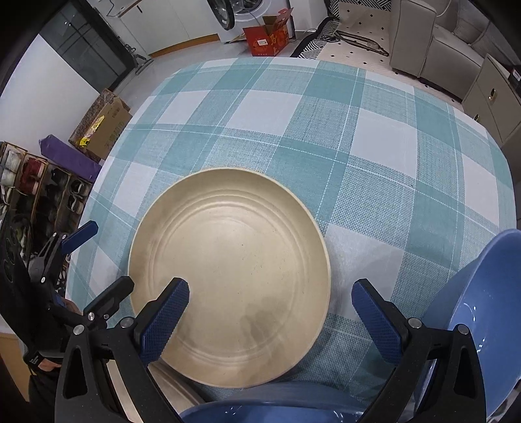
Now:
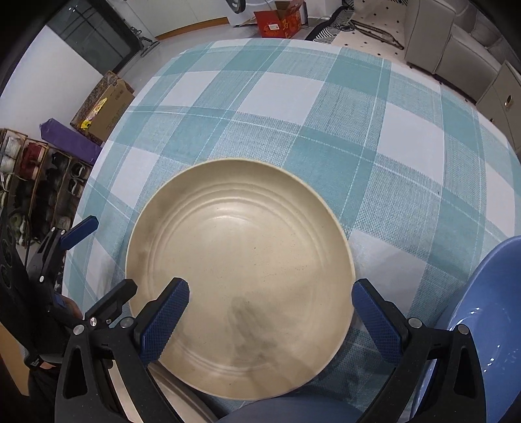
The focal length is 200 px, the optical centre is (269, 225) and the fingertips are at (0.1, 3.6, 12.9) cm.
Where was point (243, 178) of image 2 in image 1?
[232, 184]
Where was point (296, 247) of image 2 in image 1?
[281, 244]
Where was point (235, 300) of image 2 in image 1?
[230, 297]
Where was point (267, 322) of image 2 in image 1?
[258, 314]
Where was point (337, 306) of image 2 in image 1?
[316, 292]
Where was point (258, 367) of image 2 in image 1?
[250, 356]
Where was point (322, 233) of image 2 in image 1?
[301, 229]
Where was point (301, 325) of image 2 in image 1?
[287, 314]
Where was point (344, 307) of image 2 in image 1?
[323, 294]
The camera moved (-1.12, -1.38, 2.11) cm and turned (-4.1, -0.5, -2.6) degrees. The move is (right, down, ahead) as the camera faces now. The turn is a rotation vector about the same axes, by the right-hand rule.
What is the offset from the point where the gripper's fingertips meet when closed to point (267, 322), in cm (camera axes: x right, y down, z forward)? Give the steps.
Match in image 1: (258, 314)
Lens distortion: too large to triangulate
Depth ≈ 14.3 cm
Right of the camera ≈ -0.2 cm
Down from the camera ≈ 7.6 cm
From the fingertips = (right, down, depth) - fingertips = (-0.2, 7.6, 14.3) - (0.1, 3.6, 12.9) = (-0.3, 4.0, 1.4) cm
Between the fingers? no
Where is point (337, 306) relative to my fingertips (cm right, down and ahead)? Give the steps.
Match in image 1: (316, 292)
Lens distortion: too large to triangulate
Depth ≈ 12.3 cm
Right of the camera ≈ 4.6 cm
Down from the camera ≈ 5.6 cm
From the fingertips = (right, down, depth) - fingertips = (4.6, 5.6, 12.3) - (0.1, 3.6, 12.9) = (4.5, 2.0, -0.6) cm
Between the fingers? maybe
